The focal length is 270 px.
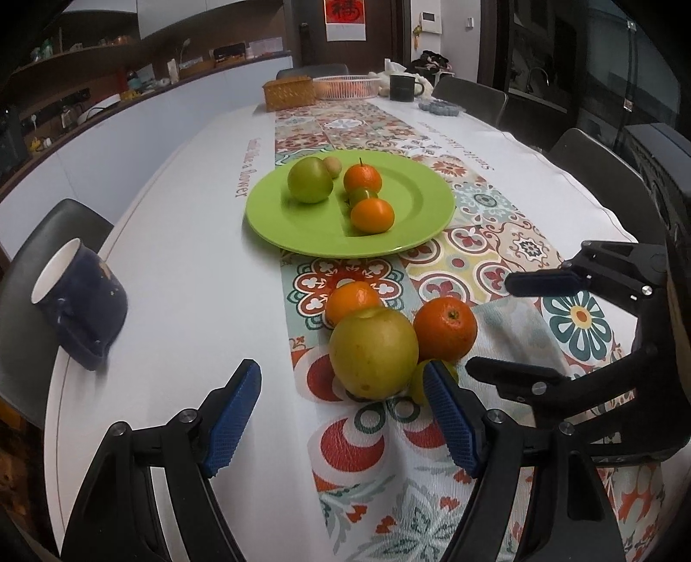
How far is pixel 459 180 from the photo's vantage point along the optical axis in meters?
0.32

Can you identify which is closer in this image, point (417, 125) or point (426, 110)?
point (417, 125)

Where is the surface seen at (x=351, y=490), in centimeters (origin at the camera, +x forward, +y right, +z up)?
(11.5, 0.5, -10.6)

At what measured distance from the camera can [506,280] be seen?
0.16 meters

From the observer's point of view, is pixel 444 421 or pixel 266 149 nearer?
pixel 444 421

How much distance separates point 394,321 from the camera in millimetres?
130

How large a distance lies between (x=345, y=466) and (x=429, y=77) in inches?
91.26

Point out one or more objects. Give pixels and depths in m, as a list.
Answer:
- big yellow-green pear [373, 352]: 0.120 m

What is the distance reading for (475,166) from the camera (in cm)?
35.1

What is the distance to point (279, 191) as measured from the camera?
0.28 m

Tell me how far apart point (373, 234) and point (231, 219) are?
165 millimetres

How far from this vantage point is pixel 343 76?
0.81 meters

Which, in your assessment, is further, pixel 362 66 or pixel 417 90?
pixel 362 66

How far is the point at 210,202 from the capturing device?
1.026 ft

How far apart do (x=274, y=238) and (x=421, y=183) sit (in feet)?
0.59

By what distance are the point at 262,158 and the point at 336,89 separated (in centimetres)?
56.1

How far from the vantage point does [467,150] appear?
0.40 metres

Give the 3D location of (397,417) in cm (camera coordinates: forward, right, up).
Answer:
(14.1, 3.2, -7.2)
